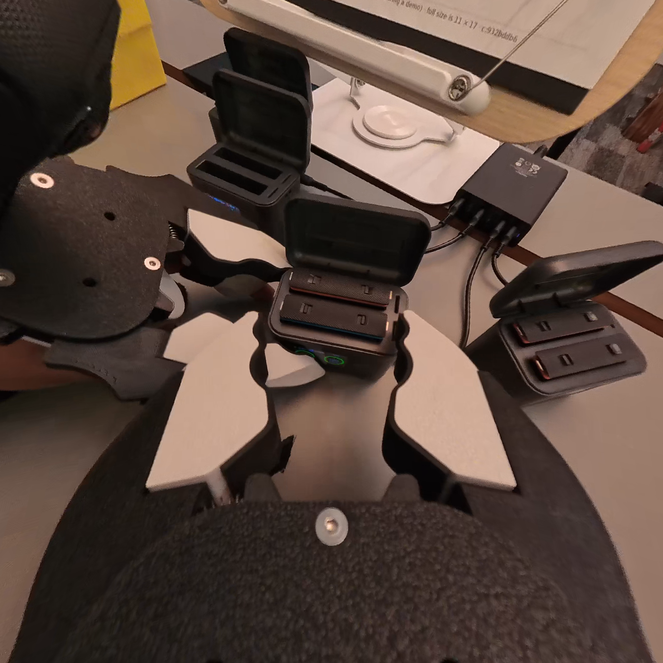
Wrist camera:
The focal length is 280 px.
Report the point-to-point distance between point x=221, y=224 and point x=624, y=308. [m]
0.314 m
Report the point-to-point distance between point x=413, y=47 and point x=380, y=70. [m]
0.024 m
Report the point-to-point distance between point x=355, y=465 and point x=561, y=15. [m]
0.259 m
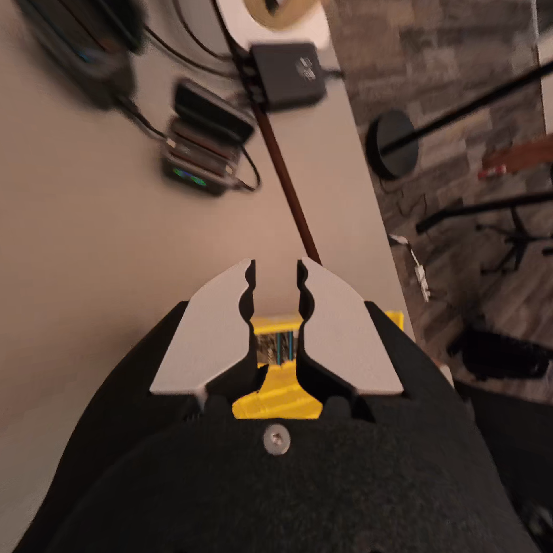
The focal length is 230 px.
Report the point-to-point distance between point x=318, y=540 and point x=402, y=266. [m]
1.700 m
Report the point-to-point distance between point x=62, y=24 and point x=236, y=289. [m]
0.265 m
Report the point-to-point distance between point x=393, y=232 and point x=165, y=130. [m]
1.492 m
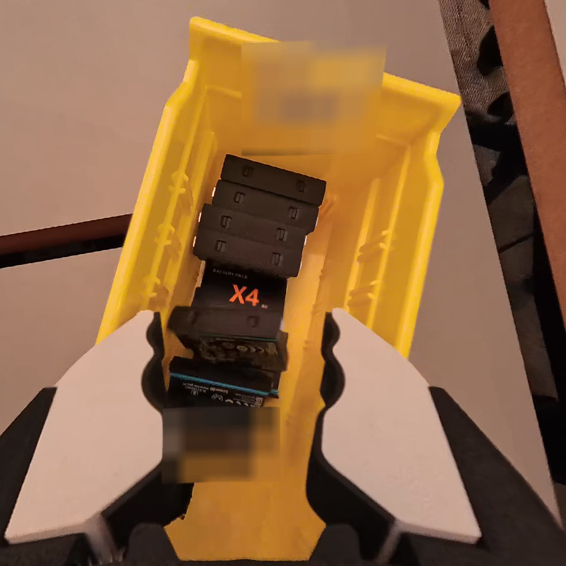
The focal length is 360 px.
Report the point-to-point distance between point x=294, y=375 and point x=250, y=317. [m]
0.086 m
Report the point-to-point distance between point x=256, y=184 and point x=418, y=457. [m]
0.162 m
Report the point-to-point distance between point x=517, y=117 and point x=35, y=371. [m]
0.331 m
